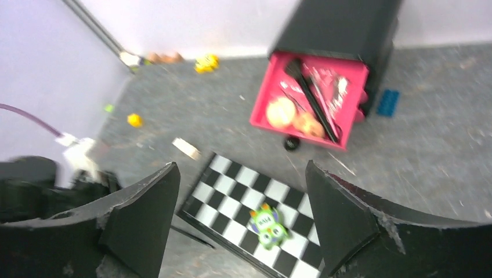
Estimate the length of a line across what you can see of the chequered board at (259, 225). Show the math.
Real span: about 15.4 cm
Endpoints: (240, 256), (285, 185)
Span in the image = sqrt((285 - 240)^2 + (256 - 185)^2) = 84 px
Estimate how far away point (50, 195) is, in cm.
31.6
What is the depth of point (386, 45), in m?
0.44
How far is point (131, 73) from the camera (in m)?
0.95
